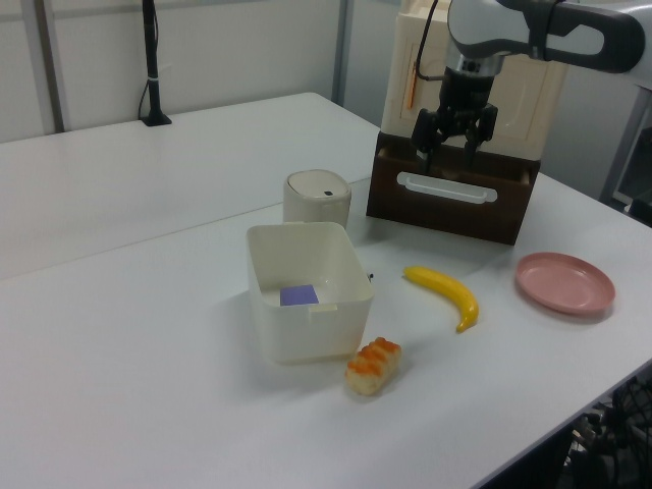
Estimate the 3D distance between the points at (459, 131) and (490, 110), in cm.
6.3
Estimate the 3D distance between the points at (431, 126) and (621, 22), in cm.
35.1
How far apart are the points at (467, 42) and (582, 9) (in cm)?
14.5
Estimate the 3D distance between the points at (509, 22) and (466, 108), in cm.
22.3
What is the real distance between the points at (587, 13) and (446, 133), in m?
0.33
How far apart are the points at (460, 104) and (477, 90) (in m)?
0.03
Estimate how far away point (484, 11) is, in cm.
73.9
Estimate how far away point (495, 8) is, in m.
0.73
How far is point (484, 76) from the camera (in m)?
0.92
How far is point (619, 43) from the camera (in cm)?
63.8
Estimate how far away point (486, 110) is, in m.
1.00
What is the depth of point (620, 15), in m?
0.64
